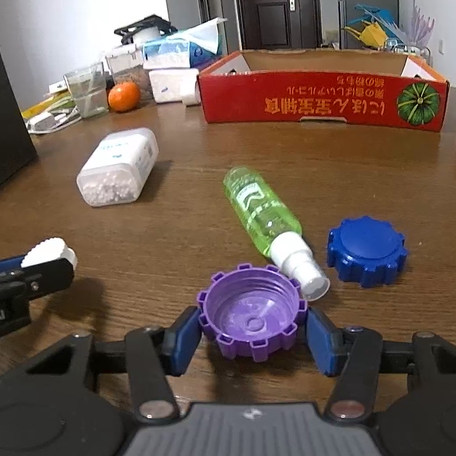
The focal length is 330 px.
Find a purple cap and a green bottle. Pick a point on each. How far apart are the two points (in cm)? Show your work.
Purple cap: pixel (251, 317), depth ~ 15.0 cm
Green bottle: pixel (259, 208), depth ~ 21.5 cm
Difference in the image plane ~ 5.7 cm
Depth difference = 21.5 - 15.0 = 6.5 cm
Straight-line distance = sqrt(difference in the image plane**2 + depth difference**2) = sqrt(5.7**2 + 6.5**2) = 8.6 cm
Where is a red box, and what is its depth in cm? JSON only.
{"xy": [323, 96], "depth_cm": 37.6}
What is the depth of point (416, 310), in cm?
17.5
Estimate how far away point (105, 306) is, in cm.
20.1
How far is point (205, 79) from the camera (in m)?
0.39
